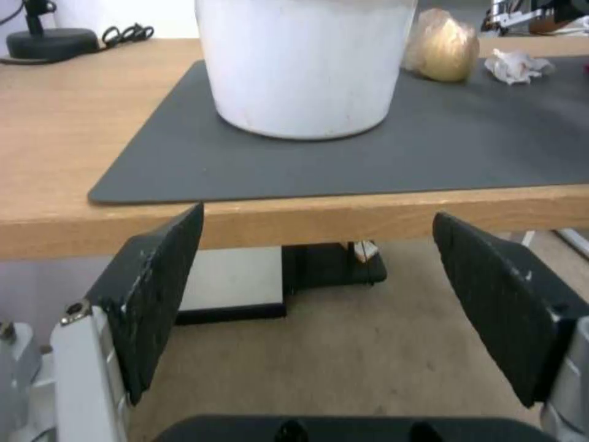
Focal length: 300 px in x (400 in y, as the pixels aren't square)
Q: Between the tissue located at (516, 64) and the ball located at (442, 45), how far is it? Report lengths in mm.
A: Approx. 127 mm
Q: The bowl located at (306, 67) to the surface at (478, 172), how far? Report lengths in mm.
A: Approx. 150 mm
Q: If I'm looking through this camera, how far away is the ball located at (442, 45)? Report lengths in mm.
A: Approx. 410 mm
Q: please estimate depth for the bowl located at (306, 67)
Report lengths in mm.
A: Approx. 232 mm
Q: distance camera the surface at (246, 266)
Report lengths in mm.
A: Approx. 1071 mm
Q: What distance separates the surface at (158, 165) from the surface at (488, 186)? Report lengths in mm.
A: Approx. 255 mm
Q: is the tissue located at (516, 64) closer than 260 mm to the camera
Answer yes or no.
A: No
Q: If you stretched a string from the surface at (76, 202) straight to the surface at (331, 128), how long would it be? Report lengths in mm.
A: Approx. 199 mm
